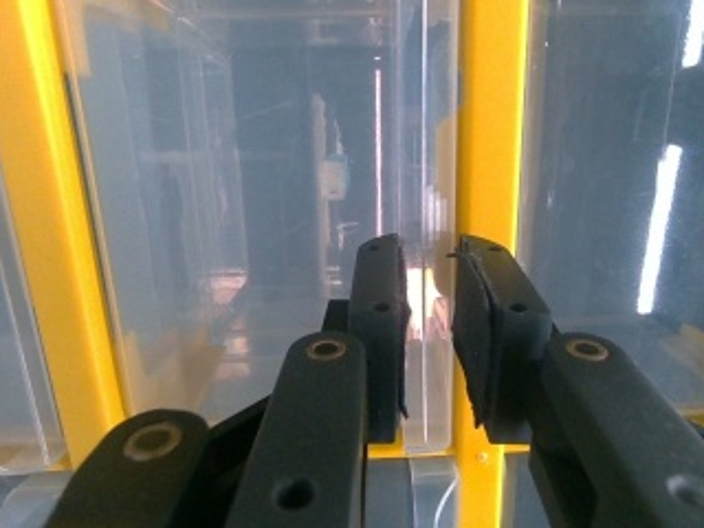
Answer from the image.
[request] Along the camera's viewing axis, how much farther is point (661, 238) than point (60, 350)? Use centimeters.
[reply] approx. 6.1 cm
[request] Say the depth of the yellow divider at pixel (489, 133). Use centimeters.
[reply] approx. 9.2 cm
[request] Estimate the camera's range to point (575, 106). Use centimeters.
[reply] approx. 16.0 cm
